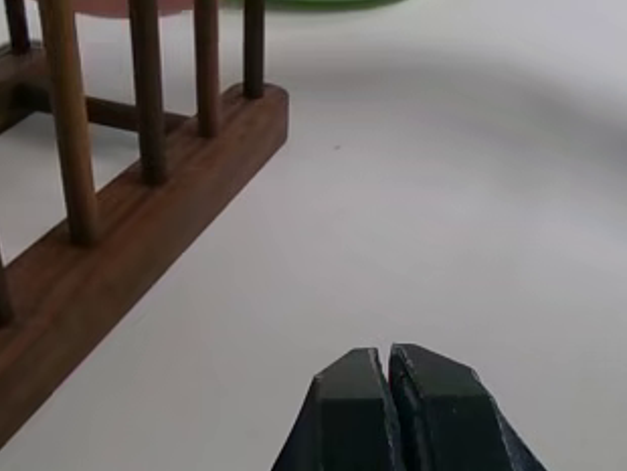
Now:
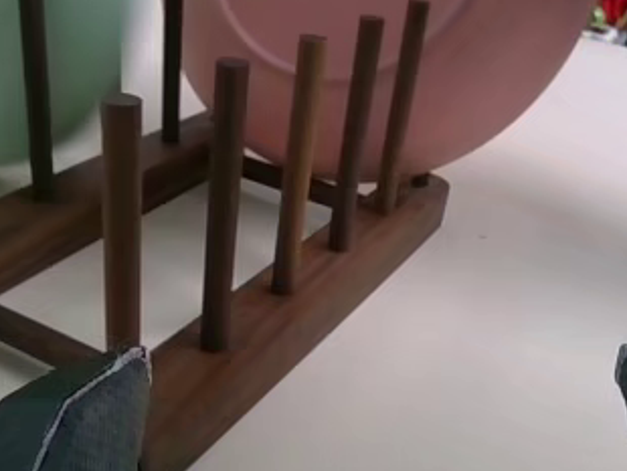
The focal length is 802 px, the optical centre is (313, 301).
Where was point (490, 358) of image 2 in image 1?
[343, 283]
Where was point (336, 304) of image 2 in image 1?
[159, 246]
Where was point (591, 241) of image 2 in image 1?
[455, 136]
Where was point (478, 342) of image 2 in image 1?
[329, 266]
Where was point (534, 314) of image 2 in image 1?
[393, 225]
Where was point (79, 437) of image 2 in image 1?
on the gripper
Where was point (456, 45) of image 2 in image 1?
out of view
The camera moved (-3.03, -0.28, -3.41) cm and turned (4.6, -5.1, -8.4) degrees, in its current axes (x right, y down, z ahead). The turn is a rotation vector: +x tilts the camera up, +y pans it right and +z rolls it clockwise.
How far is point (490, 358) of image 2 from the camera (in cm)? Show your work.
Match in image 1: (343, 283)
Lens distortion: small
Without the rotation = (343, 283) rotated by (-4.6, 5.1, 8.4) degrees = (412, 357)
Shift in x = 412 - 490 = -78 px
Pixels from centre = 412 - 313 = 99 px
Depth = (focal length · move right - pixels from centre · move ahead) / shift = (802 · (-3.03) - 99 · (-3.41)) / (-78) = (-2430.06 - (-337.59)) / (-78) = -2092.47 / (-78) = 26.8 cm
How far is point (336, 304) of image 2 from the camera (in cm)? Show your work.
Match in image 1: (159, 246)
Lens distortion: small
Without the rotation = (159, 246) rotated by (-4.6, 5.1, 8.4) degrees = (237, 294)
Shift in x = 237 - 336 = -99 px
Pixels from centre = 237 - 313 = -76 px
Depth = (focal length · move right - pixels from centre · move ahead) / shift = (802 · (-3.03) - (-76) · (-3.41)) / (-99) = (-2430.06 - 259.16) / (-99) = -2689.22 / (-99) = 27.2 cm
